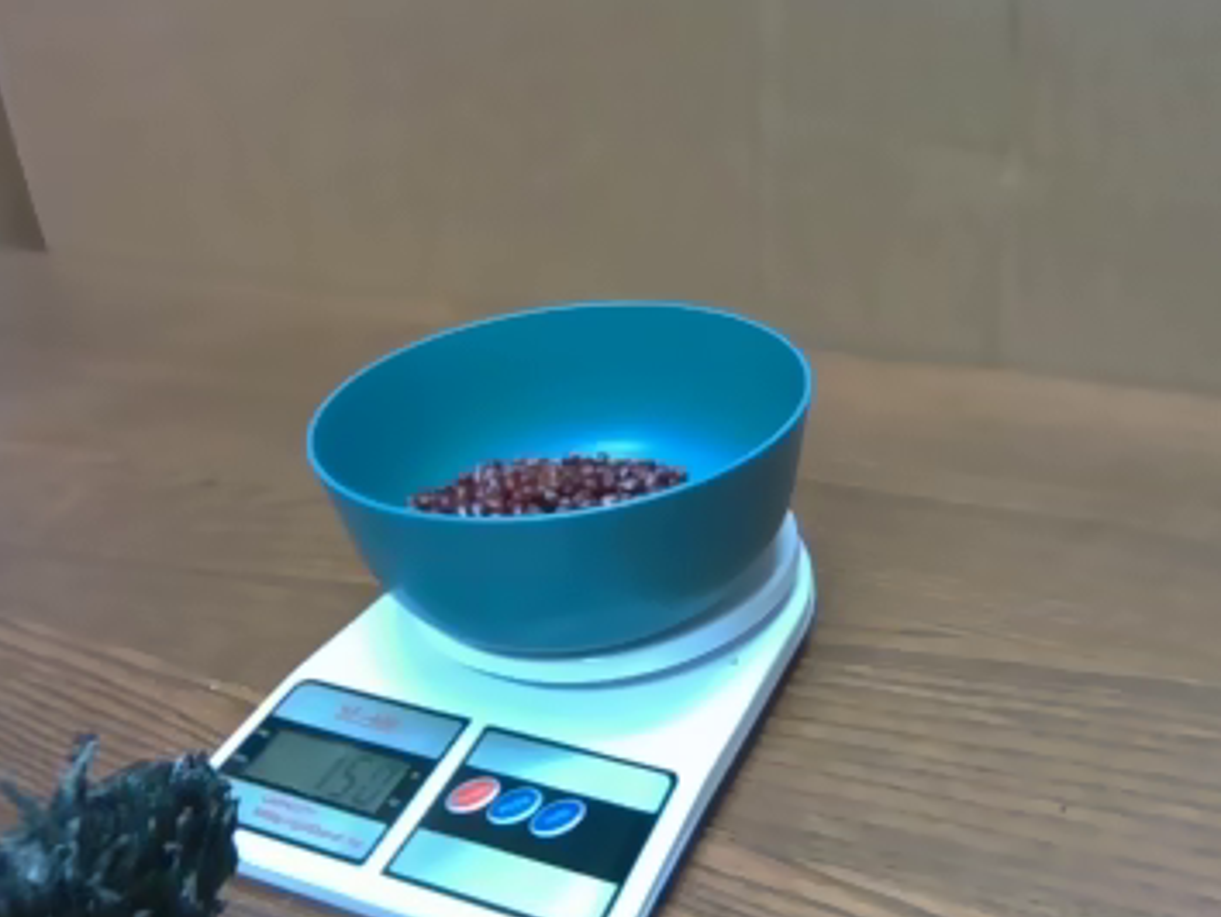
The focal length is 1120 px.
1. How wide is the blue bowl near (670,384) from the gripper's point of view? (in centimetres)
13.6 centimetres
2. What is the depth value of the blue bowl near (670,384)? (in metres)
0.452 metres
